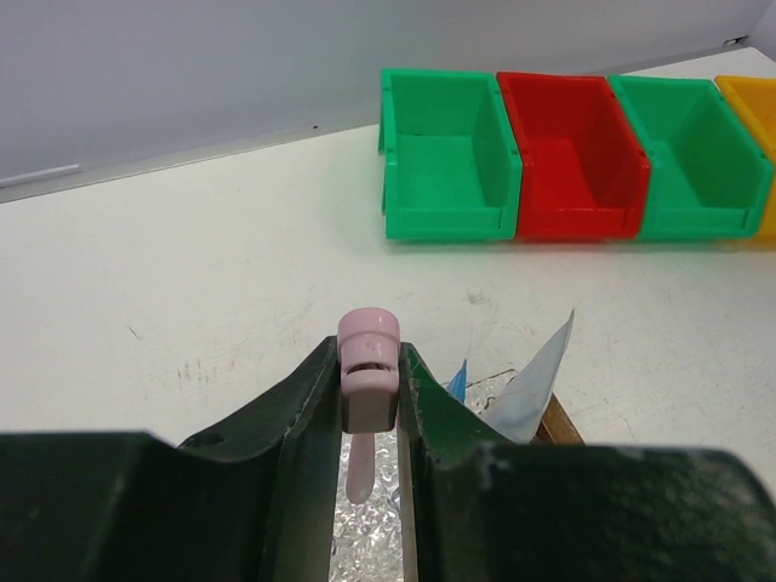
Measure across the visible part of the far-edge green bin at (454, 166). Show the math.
Real span ≈ 12.1 cm
Edges: (384, 155), (519, 155)
Apparent span = 519 - 384 = 135 px
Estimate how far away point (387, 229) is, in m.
0.429
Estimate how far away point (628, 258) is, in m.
0.470
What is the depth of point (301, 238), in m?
0.460
